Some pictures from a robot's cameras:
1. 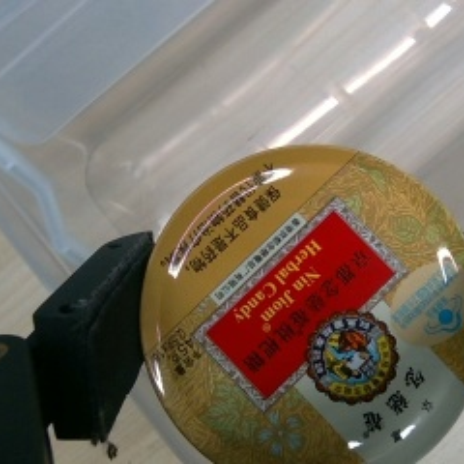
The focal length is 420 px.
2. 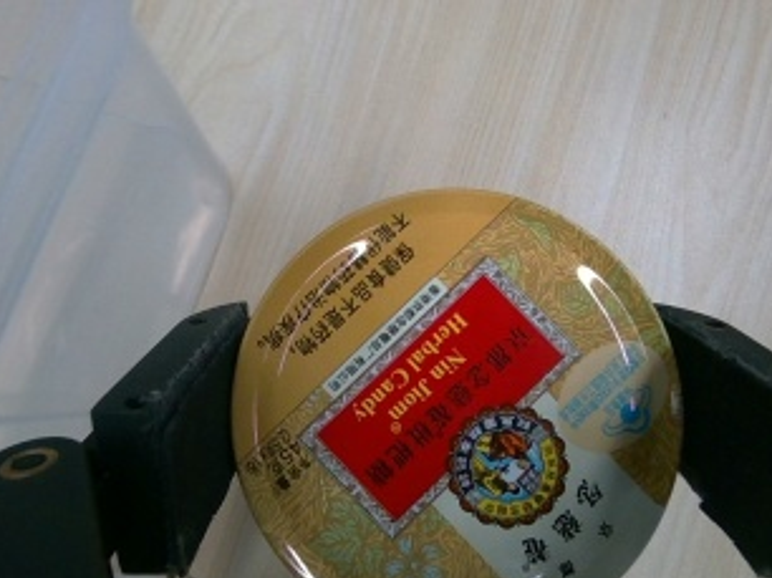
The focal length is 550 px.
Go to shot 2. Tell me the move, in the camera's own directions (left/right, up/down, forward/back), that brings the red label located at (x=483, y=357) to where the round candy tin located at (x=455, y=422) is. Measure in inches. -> 0.2 inches left, 0.4 inches down and 0.0 inches back
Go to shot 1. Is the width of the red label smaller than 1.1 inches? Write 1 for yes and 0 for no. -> 1
